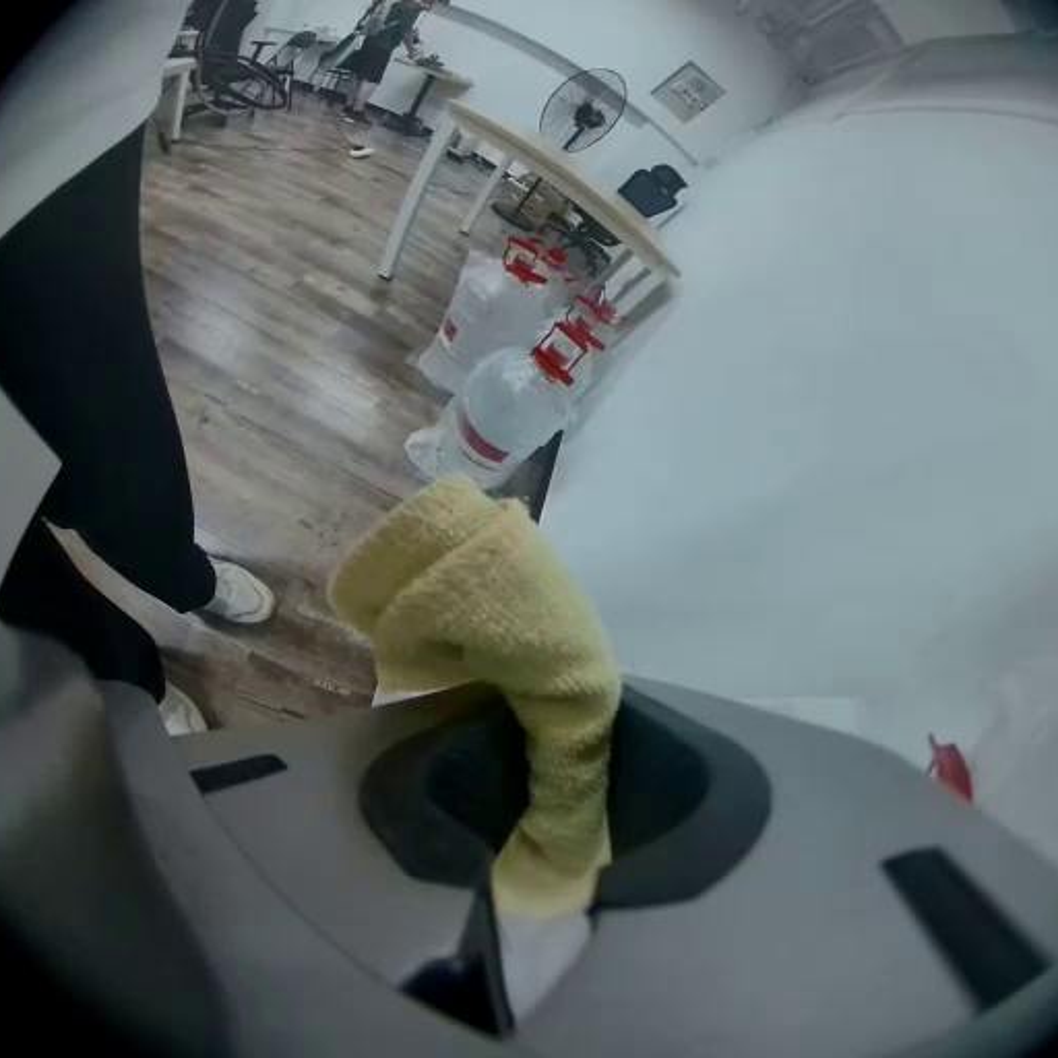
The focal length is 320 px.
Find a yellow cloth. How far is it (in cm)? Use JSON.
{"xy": [459, 594], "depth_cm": 7.3}
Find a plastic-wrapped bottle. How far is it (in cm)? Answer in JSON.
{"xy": [515, 401], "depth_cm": 68.9}
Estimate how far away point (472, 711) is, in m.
0.076
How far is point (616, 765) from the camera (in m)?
0.083
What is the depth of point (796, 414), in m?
0.425
